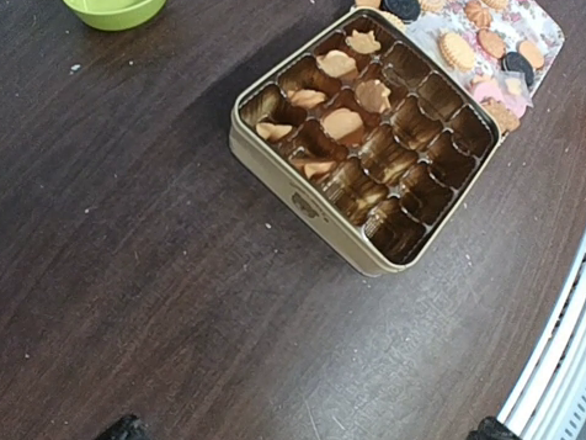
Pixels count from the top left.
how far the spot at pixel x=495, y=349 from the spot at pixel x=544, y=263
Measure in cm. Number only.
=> 11.5
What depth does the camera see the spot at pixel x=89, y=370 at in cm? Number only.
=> 28.6
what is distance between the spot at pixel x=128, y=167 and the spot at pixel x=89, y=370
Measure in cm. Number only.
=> 16.9
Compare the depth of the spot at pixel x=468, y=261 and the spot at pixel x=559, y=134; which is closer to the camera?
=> spot at pixel x=468, y=261
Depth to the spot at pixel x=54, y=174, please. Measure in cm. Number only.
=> 31.4
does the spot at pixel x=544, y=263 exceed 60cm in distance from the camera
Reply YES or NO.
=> NO.
